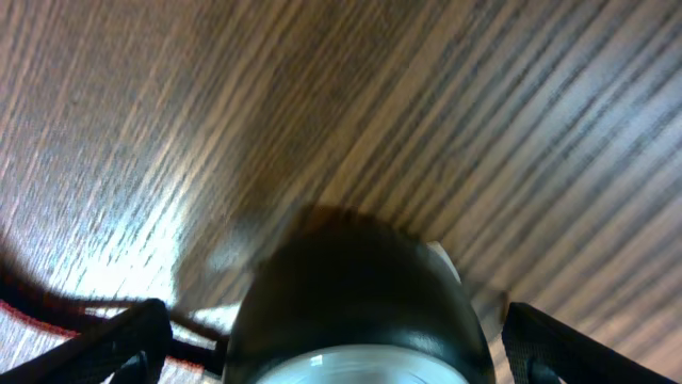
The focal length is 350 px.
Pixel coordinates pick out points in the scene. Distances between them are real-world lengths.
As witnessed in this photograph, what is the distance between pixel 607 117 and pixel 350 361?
0.08 m

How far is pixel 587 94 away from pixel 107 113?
0.11 metres

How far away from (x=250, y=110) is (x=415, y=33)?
4.1 centimetres

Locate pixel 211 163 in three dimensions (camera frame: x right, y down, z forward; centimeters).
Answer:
(-3.2, -0.7, 8.7)

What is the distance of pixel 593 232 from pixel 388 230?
0.177ft

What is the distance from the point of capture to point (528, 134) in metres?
0.08

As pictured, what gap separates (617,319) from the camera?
0.10 m

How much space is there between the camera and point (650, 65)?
7.6 cm

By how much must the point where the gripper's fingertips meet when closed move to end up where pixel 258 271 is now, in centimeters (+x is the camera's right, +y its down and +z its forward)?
(-2.2, -1.3, 0.1)

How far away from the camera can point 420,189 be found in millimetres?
87

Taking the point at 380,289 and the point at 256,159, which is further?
the point at 256,159

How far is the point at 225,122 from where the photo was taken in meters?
0.08

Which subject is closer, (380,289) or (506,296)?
(380,289)

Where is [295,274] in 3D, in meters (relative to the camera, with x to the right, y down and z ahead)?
(-0.009, 0.018, 0.073)

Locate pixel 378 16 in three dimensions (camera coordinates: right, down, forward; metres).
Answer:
(0.009, -0.038, 0.074)

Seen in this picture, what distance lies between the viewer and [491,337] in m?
0.10

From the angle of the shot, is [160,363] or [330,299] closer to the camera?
[330,299]

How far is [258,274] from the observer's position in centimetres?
9.6

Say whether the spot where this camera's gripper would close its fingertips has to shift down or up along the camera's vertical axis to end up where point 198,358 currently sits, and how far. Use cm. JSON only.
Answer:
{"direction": "down", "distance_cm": 1.8}

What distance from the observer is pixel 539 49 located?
0.248 ft

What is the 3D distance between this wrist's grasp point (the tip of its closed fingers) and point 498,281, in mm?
46

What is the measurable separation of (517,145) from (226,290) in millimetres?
86

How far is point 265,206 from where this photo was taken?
90mm

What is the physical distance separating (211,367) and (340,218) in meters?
0.07

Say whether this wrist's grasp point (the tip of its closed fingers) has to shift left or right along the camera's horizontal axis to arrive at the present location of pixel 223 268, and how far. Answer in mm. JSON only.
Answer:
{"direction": "left", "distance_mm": 32}
